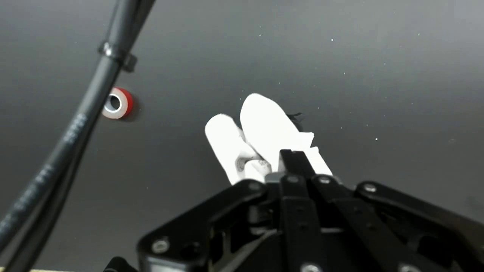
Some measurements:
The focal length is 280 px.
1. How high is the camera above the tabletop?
493 millimeters.
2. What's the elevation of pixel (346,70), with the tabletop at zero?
0 millimeters.
